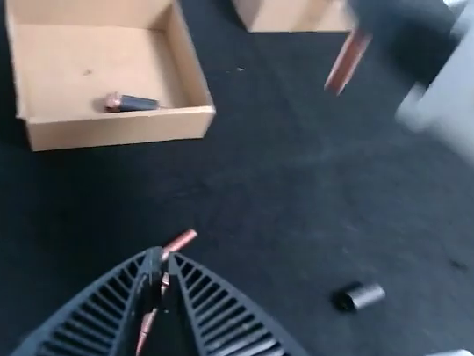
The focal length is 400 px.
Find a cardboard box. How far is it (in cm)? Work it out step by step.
Position in the image: (78, 50)
Opposite edges: (14, 76), (198, 61)
Apparent size = sqrt((198 - 14)**2 + (76 - 61)**2) = 185 px
Physical size ~ 16.5 cm
Depth = focal length * physical size / apparent size = 400 * 16.5 / 185 = 35.7 cm
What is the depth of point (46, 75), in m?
0.367
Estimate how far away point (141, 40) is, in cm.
41.4
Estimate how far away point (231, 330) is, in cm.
9.4
